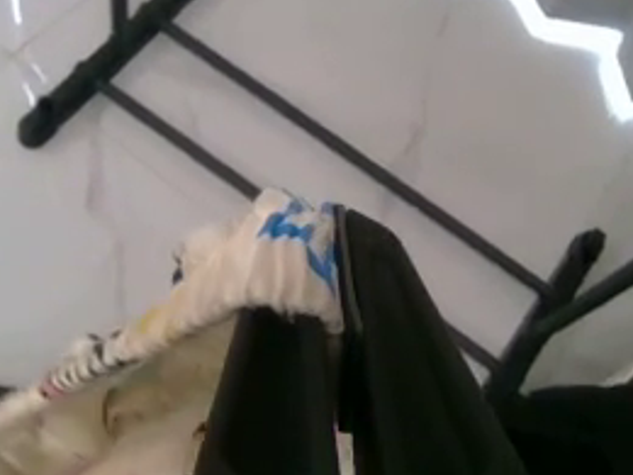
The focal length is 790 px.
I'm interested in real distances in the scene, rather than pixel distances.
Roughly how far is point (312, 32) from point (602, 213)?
526 mm

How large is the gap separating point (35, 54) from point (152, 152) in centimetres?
23.1

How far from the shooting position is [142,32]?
3.815 feet

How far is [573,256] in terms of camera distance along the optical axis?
117.4 centimetres

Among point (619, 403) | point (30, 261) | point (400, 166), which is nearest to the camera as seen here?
point (619, 403)

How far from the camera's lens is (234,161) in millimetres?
1139

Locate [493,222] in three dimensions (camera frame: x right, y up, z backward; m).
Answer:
(0.259, 0.022, -1.194)

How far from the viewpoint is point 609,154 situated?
4.191 ft

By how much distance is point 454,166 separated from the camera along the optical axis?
3.989 ft

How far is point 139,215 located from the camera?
1.073 meters

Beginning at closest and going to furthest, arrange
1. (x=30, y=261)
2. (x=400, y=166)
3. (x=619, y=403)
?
1. (x=619, y=403)
2. (x=30, y=261)
3. (x=400, y=166)

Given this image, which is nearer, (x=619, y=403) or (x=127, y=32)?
(x=619, y=403)

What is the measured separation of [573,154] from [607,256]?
0.563 feet

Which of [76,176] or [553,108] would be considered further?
[553,108]

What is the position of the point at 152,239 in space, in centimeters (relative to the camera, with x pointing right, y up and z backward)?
(-22.5, -0.3, -106.4)

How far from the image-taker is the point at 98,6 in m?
1.187

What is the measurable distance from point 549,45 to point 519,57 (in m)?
0.063

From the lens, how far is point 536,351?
3.563 feet

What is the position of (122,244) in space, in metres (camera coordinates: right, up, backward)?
(-0.263, -0.009, -1.051)

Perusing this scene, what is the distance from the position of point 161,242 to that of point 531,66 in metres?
0.672

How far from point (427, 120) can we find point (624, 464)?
2.562ft

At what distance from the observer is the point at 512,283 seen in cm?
115.8
